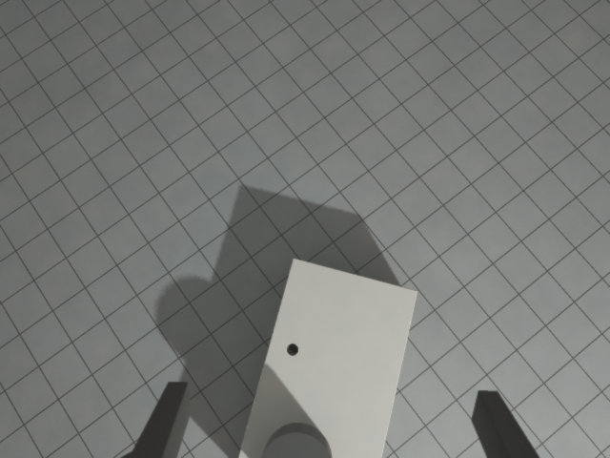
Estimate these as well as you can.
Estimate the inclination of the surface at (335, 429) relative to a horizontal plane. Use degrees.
0
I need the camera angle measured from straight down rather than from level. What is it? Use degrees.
12
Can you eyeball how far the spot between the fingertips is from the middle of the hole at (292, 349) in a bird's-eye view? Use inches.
0.8
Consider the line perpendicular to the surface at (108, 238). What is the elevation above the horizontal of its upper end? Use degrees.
90
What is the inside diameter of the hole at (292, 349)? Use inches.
0.3
